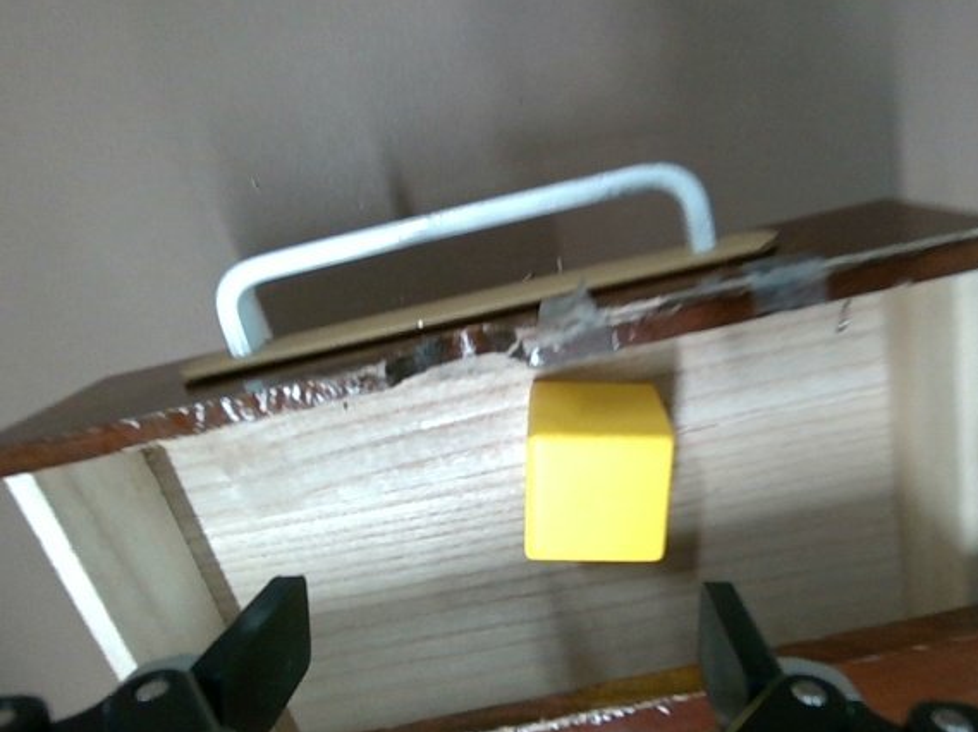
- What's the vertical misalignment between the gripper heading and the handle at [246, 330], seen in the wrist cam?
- 2.4 inches up
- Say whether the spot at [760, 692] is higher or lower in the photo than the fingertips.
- lower
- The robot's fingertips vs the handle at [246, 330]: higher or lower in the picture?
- lower
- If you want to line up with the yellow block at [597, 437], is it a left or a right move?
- right
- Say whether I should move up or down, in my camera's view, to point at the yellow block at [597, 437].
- up
